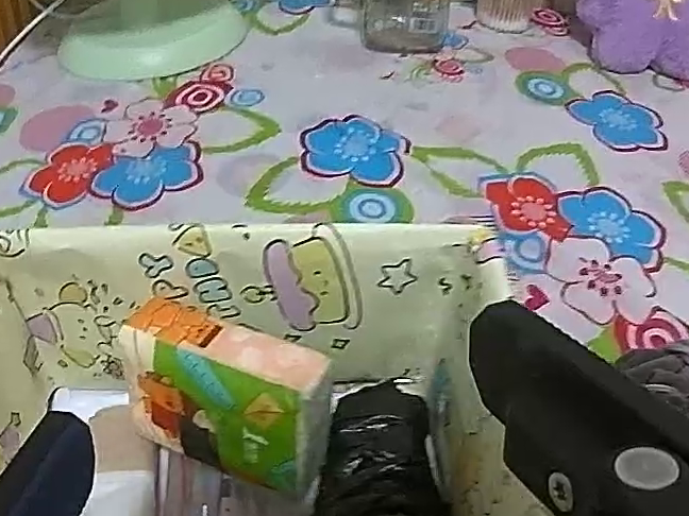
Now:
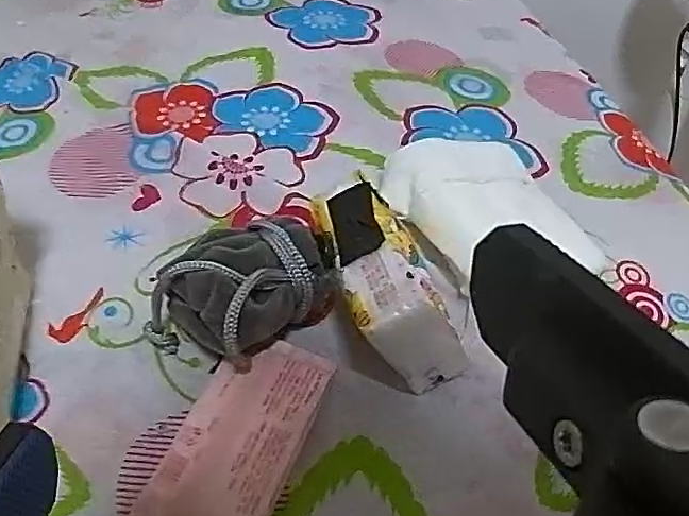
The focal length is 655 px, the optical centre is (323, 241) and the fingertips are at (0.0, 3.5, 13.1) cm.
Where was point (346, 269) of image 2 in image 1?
out of view
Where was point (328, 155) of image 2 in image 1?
[668, 269]
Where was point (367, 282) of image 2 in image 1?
out of view
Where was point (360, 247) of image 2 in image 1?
out of view
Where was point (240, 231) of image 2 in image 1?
[661, 352]
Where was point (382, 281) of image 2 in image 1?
out of view
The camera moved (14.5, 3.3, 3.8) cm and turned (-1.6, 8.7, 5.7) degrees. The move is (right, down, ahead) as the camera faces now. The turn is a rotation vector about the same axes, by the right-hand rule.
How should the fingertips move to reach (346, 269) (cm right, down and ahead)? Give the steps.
Same point in image 1: out of view, so can't triangulate
Depth by eye ≈ 21.9 cm
Right of the camera = (x - centre x) * depth / focal length = (346 - 323) * 21.9 / 655 = 0.8 cm
Down from the camera = (y - centre y) * depth / focal length = (269 - 241) * 21.9 / 655 = 0.9 cm
From the fingertips = (right, down, depth) - fingertips = (0.8, 0.9, 21.9) - (0.0, 3.5, 13.1) = (0.8, -2.6, 8.8) cm
Between the fingers? no
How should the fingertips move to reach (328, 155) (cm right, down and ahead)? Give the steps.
Same point in image 1: (668, 269)
Lens distortion: too large to triangulate
Depth by eye ≈ 33.5 cm
Right of the camera = (x - centre x) * depth / focal length = (328 - 323) * 33.5 / 655 = 0.3 cm
Down from the camera = (y - centre y) * depth / focal length = (155 - 241) * 33.5 / 655 = -4.4 cm
From the fingertips = (right, down, depth) - fingertips = (0.3, -4.4, 33.5) - (0.0, 3.5, 13.1) = (0.3, -7.9, 20.4) cm
Between the fingers? no
